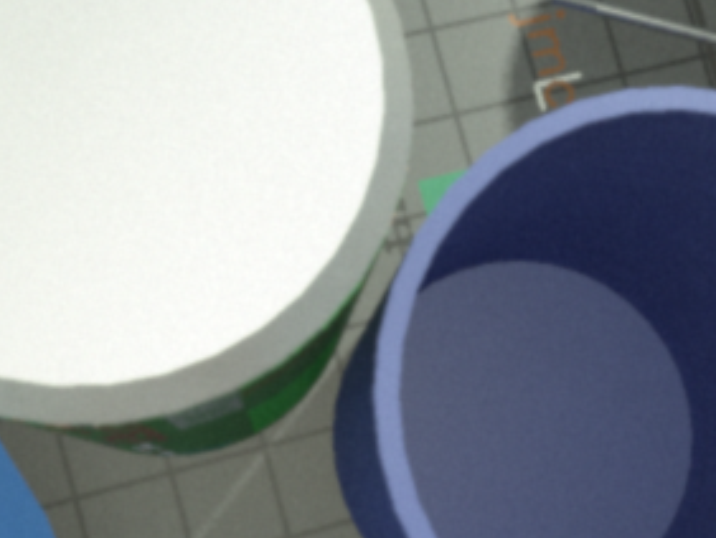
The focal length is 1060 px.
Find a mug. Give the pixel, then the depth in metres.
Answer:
(648, 432), 0.224 metres

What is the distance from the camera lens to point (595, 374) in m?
0.225

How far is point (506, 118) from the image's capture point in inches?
9.45

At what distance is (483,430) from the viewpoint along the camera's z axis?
221 millimetres

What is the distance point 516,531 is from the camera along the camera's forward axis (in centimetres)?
21.7

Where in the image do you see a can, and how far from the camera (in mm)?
(77, 115), 118 mm

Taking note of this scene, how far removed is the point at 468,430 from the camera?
8.69 inches

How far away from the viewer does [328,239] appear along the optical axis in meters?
0.118
